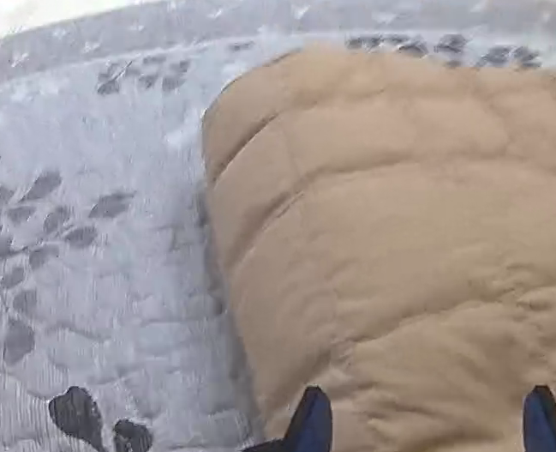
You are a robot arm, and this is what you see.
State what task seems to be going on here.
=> The gripper seems to be handling or folding a tan padded item laid on a quilted cover.
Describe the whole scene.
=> A puffy tan padded item with stitched seams lies on a pale grey quilted cover printed with dark leaves. Two dark blue and black gripper tips show at the bottom edge of the view. The picture is slightly blurry.
Quick one: the tan quilted jacket located at 469,258 nearer the lens than the spot at pixel 355,84?
=> Yep
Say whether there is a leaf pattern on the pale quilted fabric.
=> Yes, there are dark leaf shapes.
how far away is the spot at pixel 271,25 from the camera in this shot
Measure in millimeters. Number only.
=> 489
In three-dimensional space, how far apart are the spot at pixel 254,142 and the tan quilted jacket located at 469,258 in millimeters? Number only.
=> 109
Say the depth of the spot at pixel 254,142. Measure in millimeters. Number only.
=> 229
